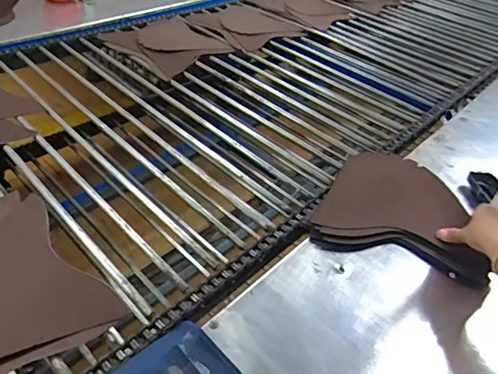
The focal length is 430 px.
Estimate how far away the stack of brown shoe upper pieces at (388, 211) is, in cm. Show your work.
Opposite edges: (308, 218), (490, 264)
True size ≈ 30.4 cm
Size in pixels = √((490 - 308)² + (264 - 218)²) = 188 px
Depth = focal length · true size / size in pixels = 430 · 30.4 / 188 = 69.5 cm
